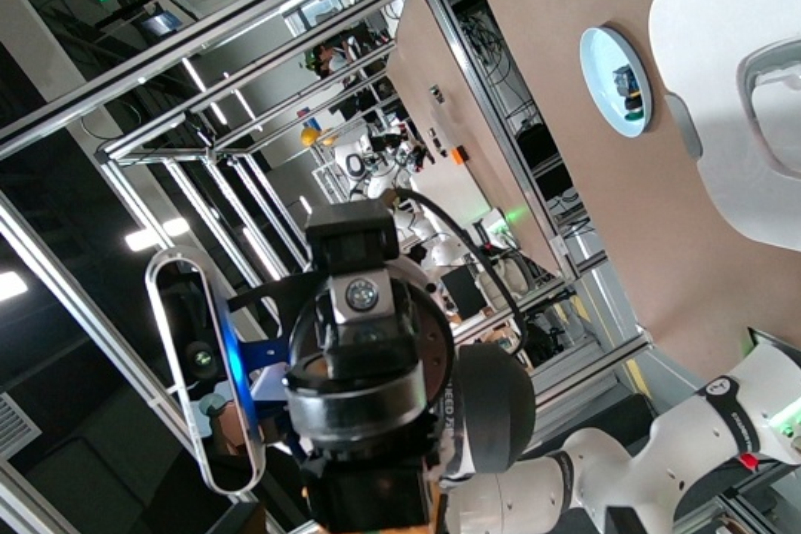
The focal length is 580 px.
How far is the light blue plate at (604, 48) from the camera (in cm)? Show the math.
True span: about 17.7 cm
Edges: (591, 29), (642, 131)
Span in pixels = sqrt((642 - 591)^2 + (131 - 29)^2) = 114 px
Depth = focal length * true span / span in pixels = 580 * 17.7 / 114 = 90.1 cm
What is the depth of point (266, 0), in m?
1.240
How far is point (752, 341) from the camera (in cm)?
99.1
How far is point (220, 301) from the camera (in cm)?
28.8
